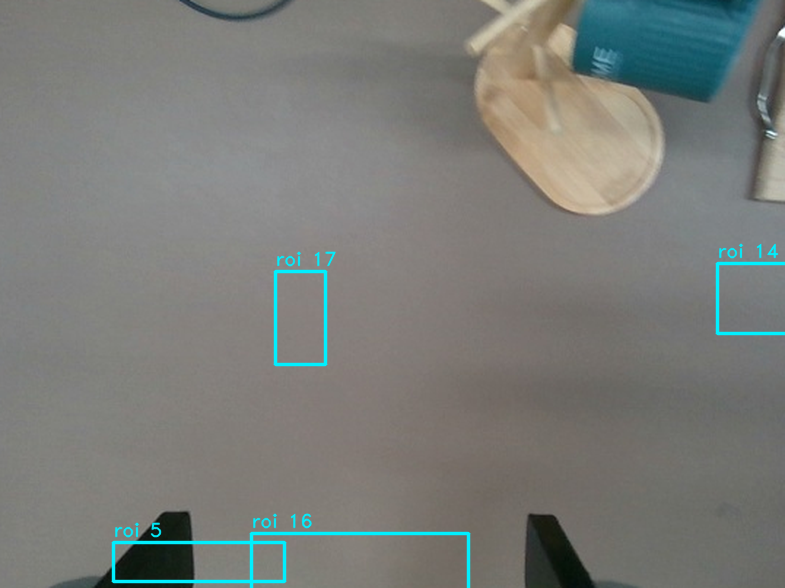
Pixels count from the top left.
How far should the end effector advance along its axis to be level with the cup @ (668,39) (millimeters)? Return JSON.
{"value_mm": 211}
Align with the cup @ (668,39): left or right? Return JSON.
{"value": "right"}
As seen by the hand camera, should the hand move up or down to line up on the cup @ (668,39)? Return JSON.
{"value": "up"}
